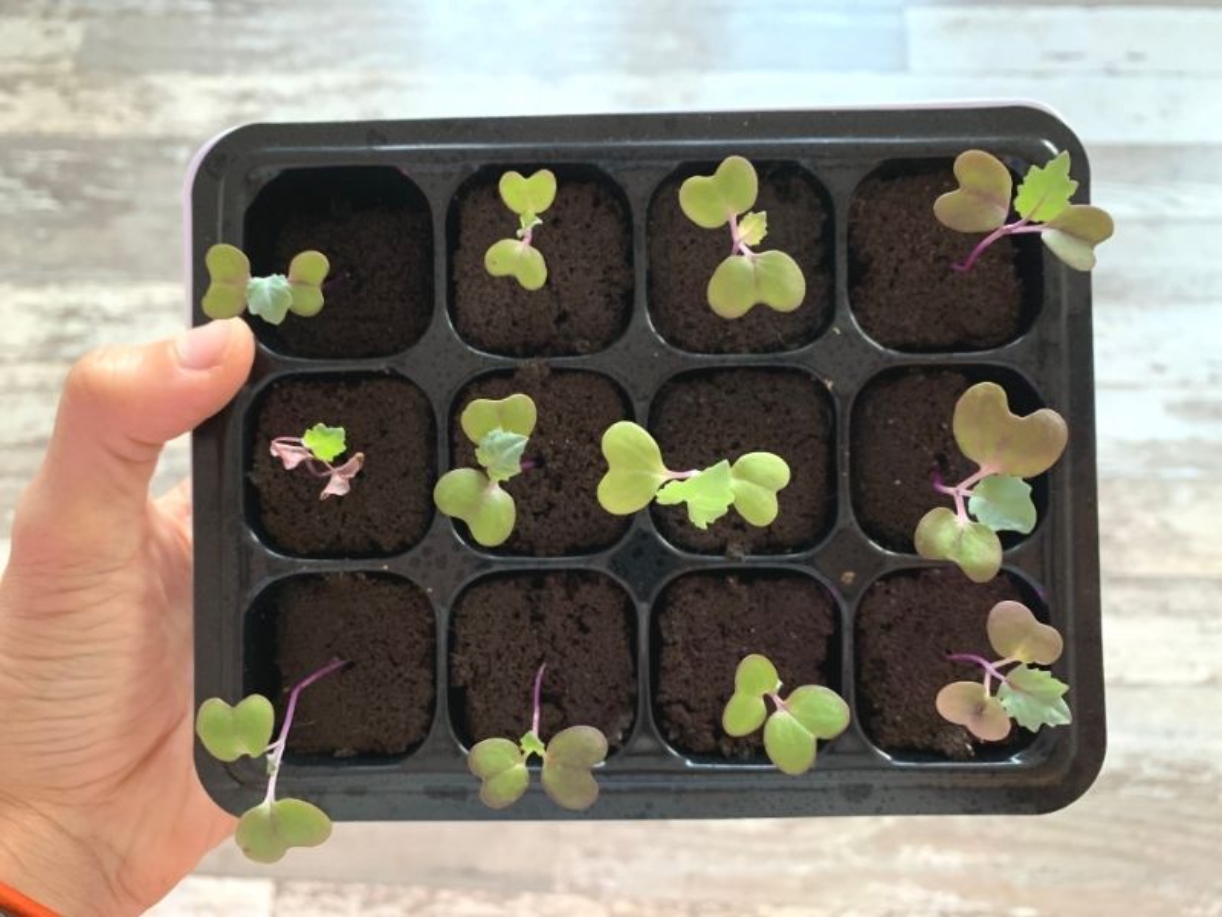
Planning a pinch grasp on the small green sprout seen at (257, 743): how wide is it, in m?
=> approximately 0.031 metres
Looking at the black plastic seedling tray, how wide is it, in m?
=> approximately 0.179 metres
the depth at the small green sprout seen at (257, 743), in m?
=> approximately 0.308 metres
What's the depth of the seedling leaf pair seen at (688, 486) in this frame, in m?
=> approximately 0.296 metres
